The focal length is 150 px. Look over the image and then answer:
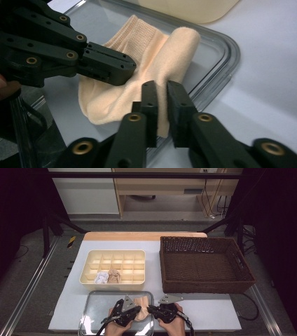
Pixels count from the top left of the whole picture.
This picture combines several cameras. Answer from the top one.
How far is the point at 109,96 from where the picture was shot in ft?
0.361

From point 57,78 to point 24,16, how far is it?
94 mm

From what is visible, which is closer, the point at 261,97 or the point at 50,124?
the point at 261,97

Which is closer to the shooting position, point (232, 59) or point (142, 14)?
point (232, 59)

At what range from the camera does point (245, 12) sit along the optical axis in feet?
0.501

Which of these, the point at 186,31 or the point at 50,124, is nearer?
the point at 186,31

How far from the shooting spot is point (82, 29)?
0.238 metres

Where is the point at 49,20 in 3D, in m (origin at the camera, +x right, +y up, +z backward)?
(-0.074, 0.048, -0.113)

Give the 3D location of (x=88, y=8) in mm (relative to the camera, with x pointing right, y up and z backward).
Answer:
(-108, 137, -276)

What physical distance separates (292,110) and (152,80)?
90 millimetres

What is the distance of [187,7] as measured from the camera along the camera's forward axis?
0.153 meters

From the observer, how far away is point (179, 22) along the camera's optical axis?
0.559 feet

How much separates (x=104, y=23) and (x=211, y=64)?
17.0cm

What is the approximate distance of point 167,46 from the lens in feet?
0.322

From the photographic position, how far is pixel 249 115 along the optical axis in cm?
10.0

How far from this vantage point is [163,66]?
9.4 cm

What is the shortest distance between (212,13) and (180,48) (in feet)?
0.276

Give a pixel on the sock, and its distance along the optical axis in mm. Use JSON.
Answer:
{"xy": [147, 38], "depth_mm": 115}
